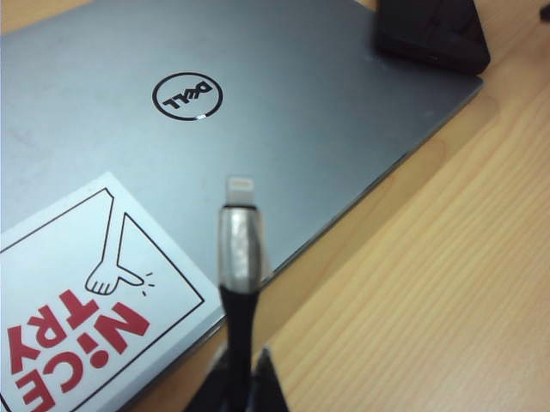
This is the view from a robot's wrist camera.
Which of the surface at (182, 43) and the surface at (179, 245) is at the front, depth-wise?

the surface at (179, 245)

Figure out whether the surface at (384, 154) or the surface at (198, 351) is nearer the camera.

the surface at (198, 351)

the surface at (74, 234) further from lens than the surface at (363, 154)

no

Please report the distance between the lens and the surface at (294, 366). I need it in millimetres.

175 millimeters

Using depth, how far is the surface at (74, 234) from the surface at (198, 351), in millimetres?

77 millimeters

